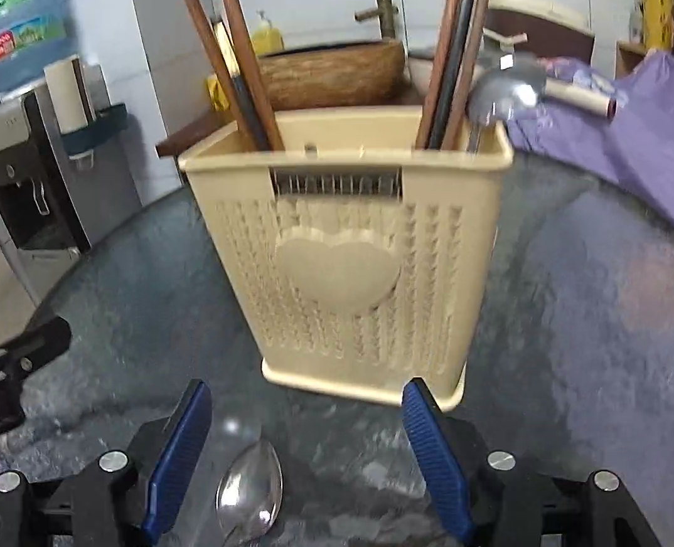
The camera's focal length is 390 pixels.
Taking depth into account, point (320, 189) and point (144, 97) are 92.8 cm apart.
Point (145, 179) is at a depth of 98.0 cm.
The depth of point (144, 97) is 82.5 cm.
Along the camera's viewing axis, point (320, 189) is 15.1 cm out.
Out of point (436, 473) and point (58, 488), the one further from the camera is point (436, 473).
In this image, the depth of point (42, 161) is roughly 65.8 cm.
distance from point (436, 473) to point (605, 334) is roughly 24.8 cm
